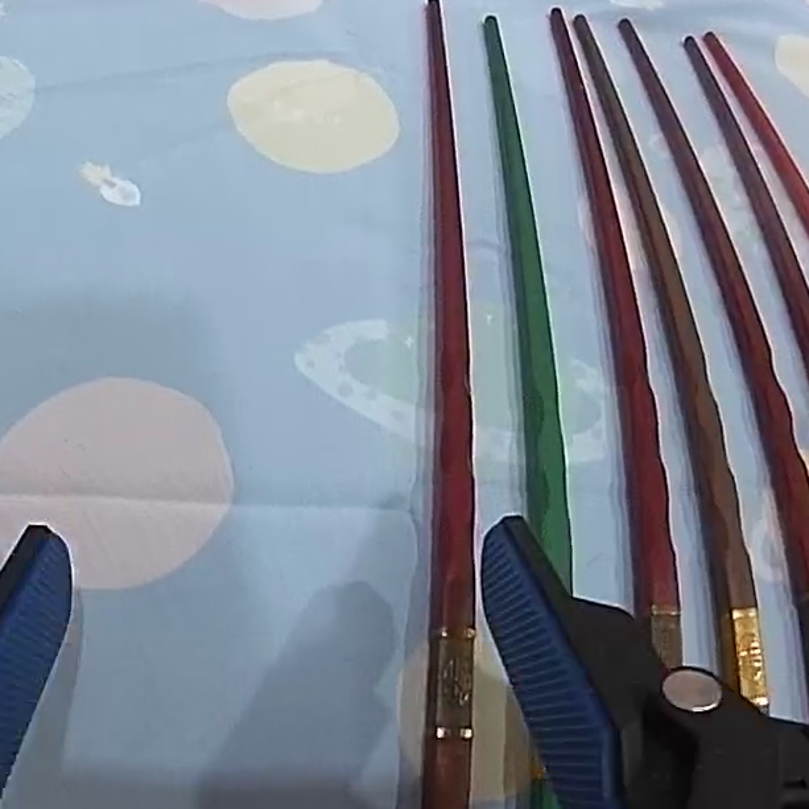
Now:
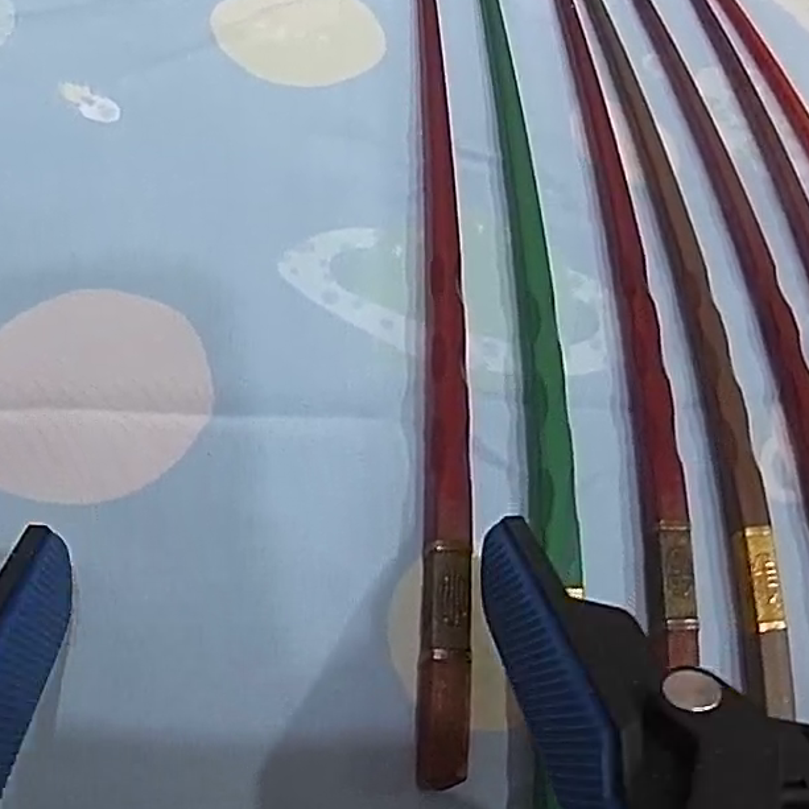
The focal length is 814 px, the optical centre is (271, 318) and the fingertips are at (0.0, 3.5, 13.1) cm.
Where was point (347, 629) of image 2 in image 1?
[357, 707]
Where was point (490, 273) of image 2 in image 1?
[497, 364]
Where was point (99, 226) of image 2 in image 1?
[121, 312]
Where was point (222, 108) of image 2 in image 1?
[239, 193]
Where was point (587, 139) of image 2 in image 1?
[593, 224]
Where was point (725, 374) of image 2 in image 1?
[718, 459]
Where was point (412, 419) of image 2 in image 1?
[421, 510]
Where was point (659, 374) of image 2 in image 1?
[655, 461]
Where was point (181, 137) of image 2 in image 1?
[199, 222]
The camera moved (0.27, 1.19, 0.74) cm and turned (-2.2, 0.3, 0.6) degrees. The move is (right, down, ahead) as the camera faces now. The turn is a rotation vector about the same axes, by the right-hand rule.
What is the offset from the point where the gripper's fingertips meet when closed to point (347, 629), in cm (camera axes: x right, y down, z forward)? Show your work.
In image 1: (357, 707)
Lens distortion: too large to triangulate
Depth ≈ 12.2 cm
Right of the camera ≈ 1.2 cm
Down from the camera ≈ 4.9 cm
From the fingertips = (right, down, depth) - fingertips = (1.2, 4.9, 12.2) - (0.0, 3.5, 13.1) = (1.2, 1.4, -0.9) cm
Between the fingers? maybe
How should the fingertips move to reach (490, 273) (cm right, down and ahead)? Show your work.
In image 1: (497, 364)
Lens distortion: small
With the camera's turn undone = (497, 364) rotated by (2.2, -0.3, -0.6) degrees = (492, 330)
Shift in y = 330 - 273 = 57 px
Pixels from centre = 330 - 318 = 12 px
Depth = (focal length * move down - pixels from centre * move ahead) / shift = (814 * 1.19 - 12 * 0.74) / 57 = (968.66 - 8.88) / 57 = 959.78 / 57 = 16.8 cm
Right of the camera = (x - centre x) * depth / focal length = (490 - 271) * 16.8 / 814 = 4.5 cm
Down from the camera = (y - centre y) * depth / focal length = (273 - 318) * 16.8 / 814 = -0.9 cm
From the fingertips = (right, down, depth) - fingertips = (4.5, -0.9, 16.8) - (0.0, 3.5, 13.1) = (4.5, -4.4, 3.7) cm
Between the fingers? no
